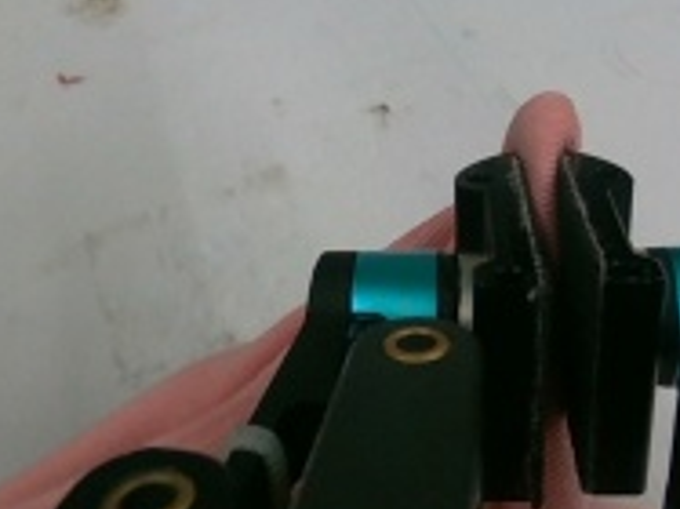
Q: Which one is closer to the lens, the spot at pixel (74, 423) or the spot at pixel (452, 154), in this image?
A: spot at pixel (74, 423)
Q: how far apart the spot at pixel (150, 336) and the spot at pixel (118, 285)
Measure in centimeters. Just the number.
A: 2.6
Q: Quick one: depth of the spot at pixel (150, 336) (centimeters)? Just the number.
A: 27.1
